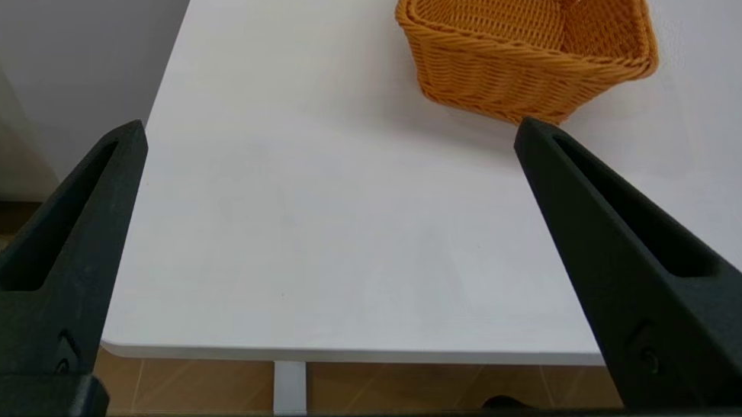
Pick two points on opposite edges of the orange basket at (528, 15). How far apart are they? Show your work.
Real size ≈ 19.6 cm
Edges: (396, 4), (655, 37)
Size in pixels = √((655 − 396)² + (37 − 4)²) = 261 px
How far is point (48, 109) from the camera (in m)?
0.952
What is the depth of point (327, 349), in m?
0.290
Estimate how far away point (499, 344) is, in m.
0.294
